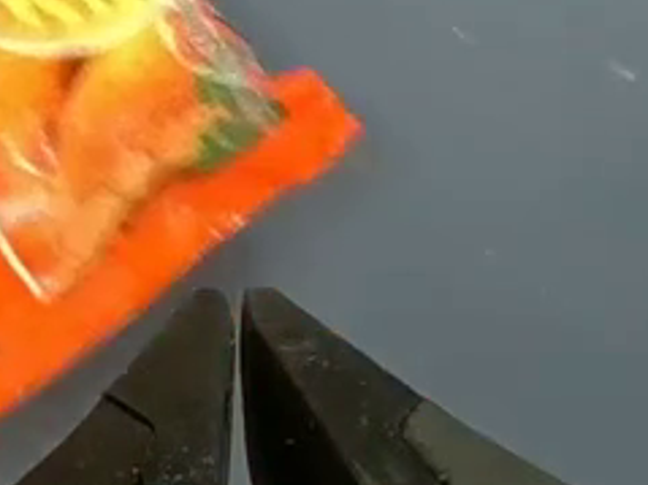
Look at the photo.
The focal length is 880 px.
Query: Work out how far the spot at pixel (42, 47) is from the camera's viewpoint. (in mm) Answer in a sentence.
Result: The spot at pixel (42, 47) appears at a camera distance of 158mm.
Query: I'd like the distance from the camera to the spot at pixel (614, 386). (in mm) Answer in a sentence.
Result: Seen from the camera, the spot at pixel (614, 386) lies at a depth of 175mm.
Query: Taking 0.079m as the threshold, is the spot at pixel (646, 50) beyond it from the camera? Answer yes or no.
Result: Yes
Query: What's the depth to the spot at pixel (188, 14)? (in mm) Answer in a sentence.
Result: The spot at pixel (188, 14) has a depth from the camera of 161mm.
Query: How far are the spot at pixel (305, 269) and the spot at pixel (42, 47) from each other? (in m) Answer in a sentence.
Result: The vector from the spot at pixel (305, 269) to the spot at pixel (42, 47) has a length of 0.070m.
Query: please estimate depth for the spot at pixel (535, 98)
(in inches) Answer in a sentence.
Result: Measured from the camera, the spot at pixel (535, 98) is 7.3in away.
